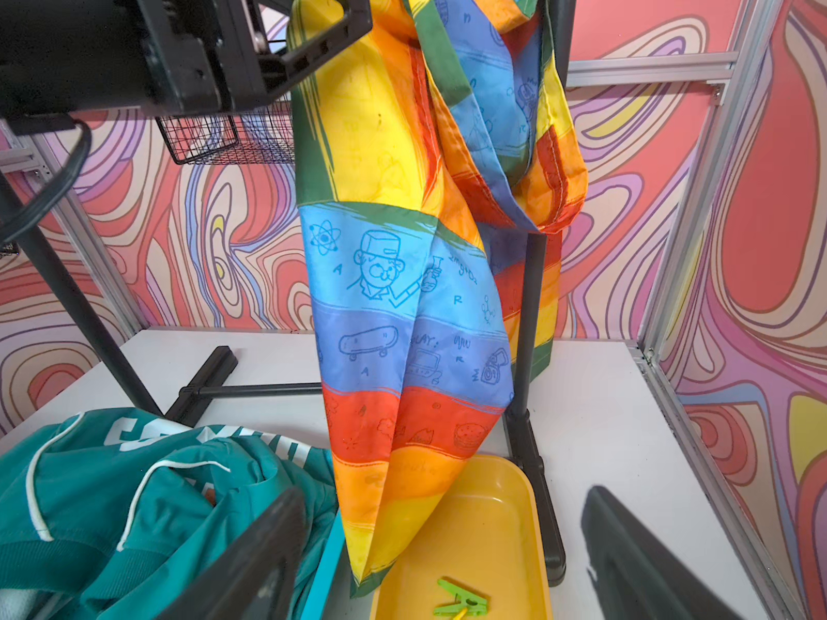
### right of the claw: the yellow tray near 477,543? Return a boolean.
true

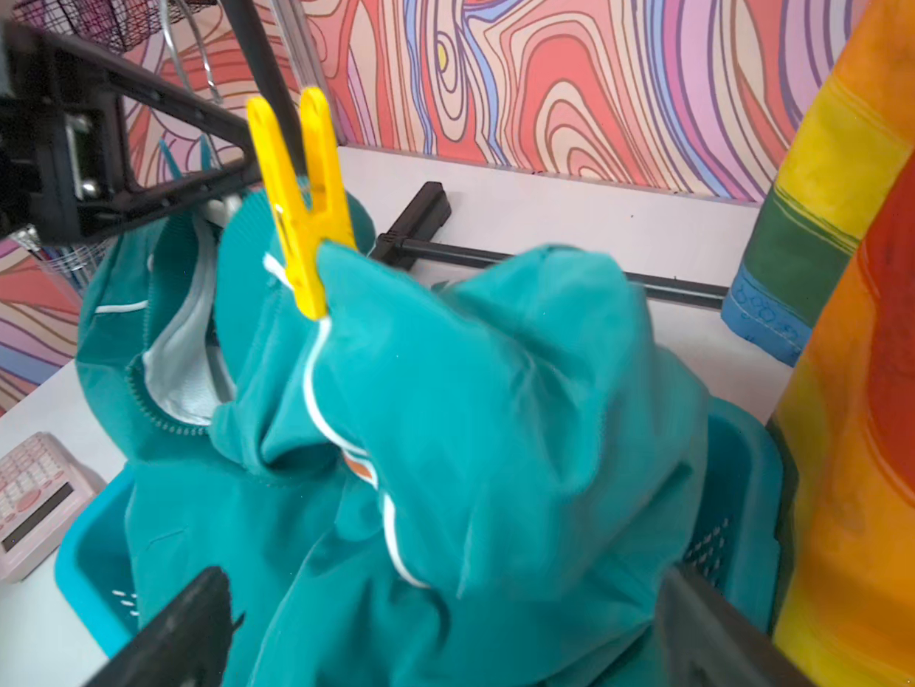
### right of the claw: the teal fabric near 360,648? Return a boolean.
false

